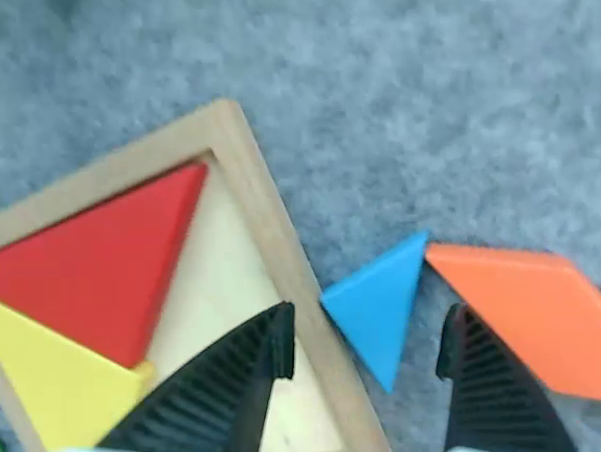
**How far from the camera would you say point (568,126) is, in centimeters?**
11.1 centimeters, roughly.

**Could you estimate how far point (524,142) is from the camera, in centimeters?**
Looks like 11.4 centimeters.

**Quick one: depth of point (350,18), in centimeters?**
Its depth is about 11.9 centimeters.

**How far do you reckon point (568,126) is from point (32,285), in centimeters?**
approx 15.9 centimeters

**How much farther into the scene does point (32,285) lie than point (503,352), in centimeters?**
5.3 centimeters behind.

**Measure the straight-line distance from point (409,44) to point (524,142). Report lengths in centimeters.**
3.7 centimeters or so.

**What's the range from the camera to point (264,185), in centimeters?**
Its depth is about 12.8 centimeters.

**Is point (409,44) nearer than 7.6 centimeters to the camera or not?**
Nope

